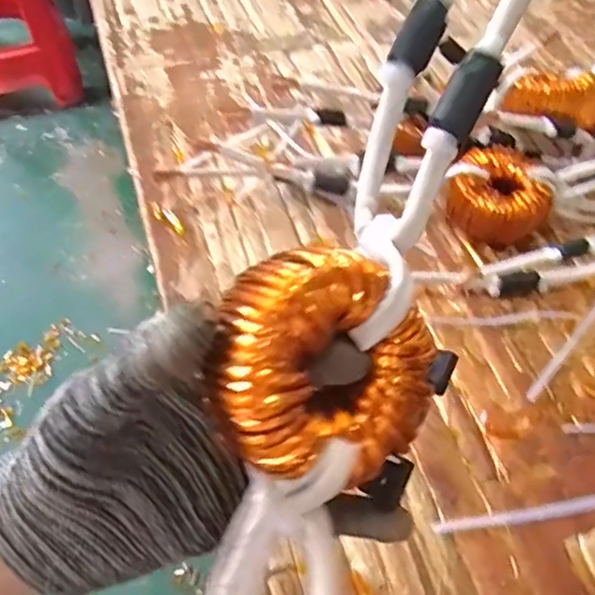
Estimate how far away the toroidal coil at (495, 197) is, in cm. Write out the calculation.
Edges: (444, 196), (553, 196)
True size: about 8.9 cm
Size in the image = 553 - 444 = 109 px
Focal length: about 600 px
Depth = focal length * true size / size in the image = 600 * 8.9 / 109 = 49.0 cm
